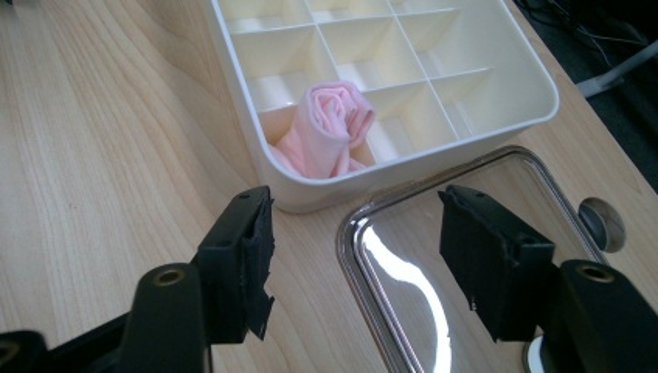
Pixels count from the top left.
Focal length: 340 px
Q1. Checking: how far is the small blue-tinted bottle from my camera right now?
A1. not visible

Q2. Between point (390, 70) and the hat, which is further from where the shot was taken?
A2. not in the image

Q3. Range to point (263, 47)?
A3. roughly 22.8 cm

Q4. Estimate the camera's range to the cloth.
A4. roughly 18.9 cm

